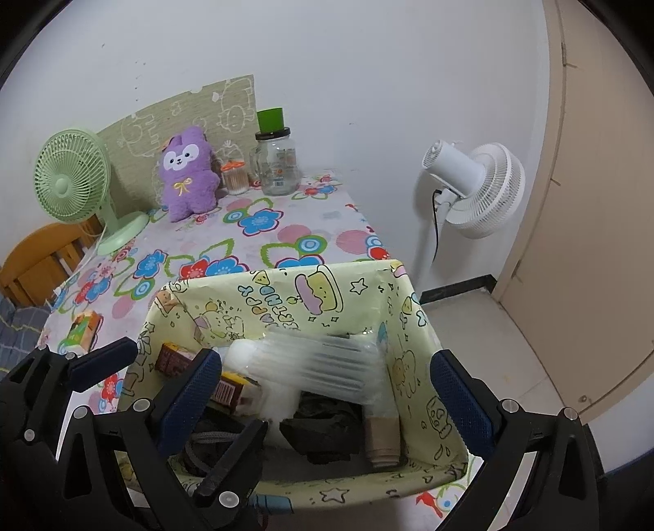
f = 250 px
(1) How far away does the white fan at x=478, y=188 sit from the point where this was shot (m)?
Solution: 0.515 metres.
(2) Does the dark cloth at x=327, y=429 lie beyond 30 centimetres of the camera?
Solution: No.
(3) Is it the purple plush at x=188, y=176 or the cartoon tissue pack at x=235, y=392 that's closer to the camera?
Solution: The cartoon tissue pack.
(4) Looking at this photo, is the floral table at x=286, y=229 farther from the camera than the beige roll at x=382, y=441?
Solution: Yes.
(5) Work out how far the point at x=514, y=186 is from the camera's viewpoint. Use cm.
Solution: 42.9 centimetres.
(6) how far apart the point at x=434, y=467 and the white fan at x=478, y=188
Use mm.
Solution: 624 millimetres.
